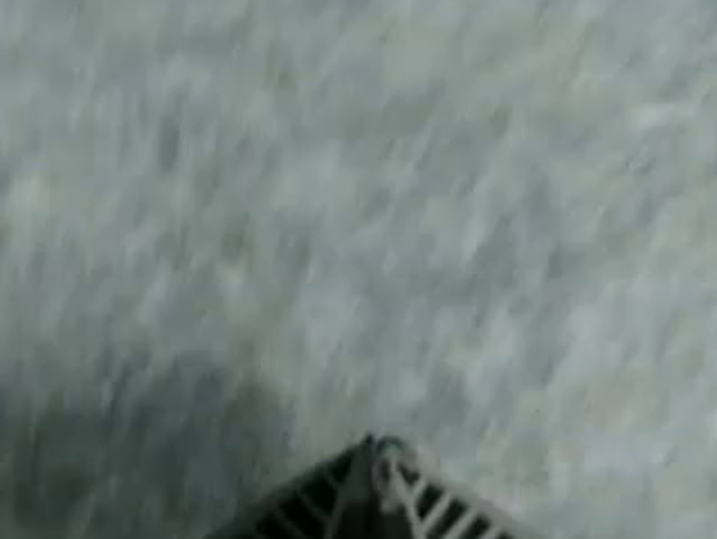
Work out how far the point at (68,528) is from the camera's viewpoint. I'd say 0.149 meters.
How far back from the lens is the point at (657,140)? I'd estimate 0.175 meters.
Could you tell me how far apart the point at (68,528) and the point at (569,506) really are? It comes to 0.075 meters.
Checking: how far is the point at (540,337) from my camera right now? Looks like 0.163 meters.
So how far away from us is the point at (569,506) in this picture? The camera is 0.154 meters from the point at (569,506).
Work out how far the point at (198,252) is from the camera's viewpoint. Roughly 0.164 meters.
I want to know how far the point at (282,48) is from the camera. 0.176 meters from the camera.
